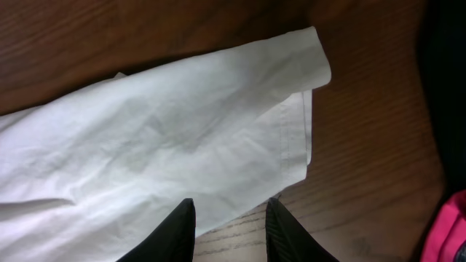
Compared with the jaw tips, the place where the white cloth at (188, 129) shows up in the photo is higher.
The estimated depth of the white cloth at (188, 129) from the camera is 0.207 meters.
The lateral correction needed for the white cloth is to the left.
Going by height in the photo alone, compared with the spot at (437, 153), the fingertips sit lower.
